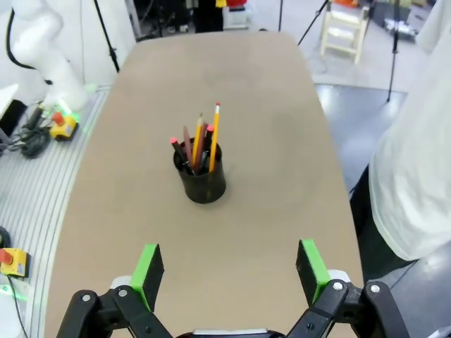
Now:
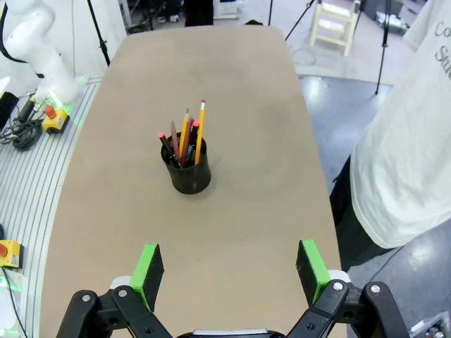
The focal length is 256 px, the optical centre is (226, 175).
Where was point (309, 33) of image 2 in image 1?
[318, 41]
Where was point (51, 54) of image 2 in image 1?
[59, 60]
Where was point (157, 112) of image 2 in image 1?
[169, 118]
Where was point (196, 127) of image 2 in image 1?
[211, 132]
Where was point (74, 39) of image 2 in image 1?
[84, 48]
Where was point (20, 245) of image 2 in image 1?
[27, 254]
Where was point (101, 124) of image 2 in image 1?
[111, 131]
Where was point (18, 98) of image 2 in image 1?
[27, 106]
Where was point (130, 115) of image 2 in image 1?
[141, 122]
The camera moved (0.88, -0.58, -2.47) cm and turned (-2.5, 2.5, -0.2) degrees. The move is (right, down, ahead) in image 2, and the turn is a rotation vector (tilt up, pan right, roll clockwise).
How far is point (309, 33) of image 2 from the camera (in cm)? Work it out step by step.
Same point in image 1: (318, 41)
Lens distortion: too large to triangulate
Depth ≈ 253.0 cm
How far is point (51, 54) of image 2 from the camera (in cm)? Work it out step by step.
Same point in image 1: (59, 60)
Lens distortion: too large to triangulate
Depth ≈ 68.4 cm
